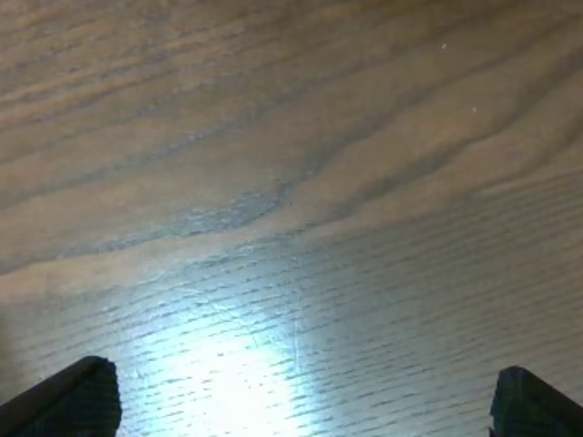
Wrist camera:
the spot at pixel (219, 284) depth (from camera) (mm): 220
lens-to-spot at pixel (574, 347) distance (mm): 224
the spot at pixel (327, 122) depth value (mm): 204
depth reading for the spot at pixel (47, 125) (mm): 207
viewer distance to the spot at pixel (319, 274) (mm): 219
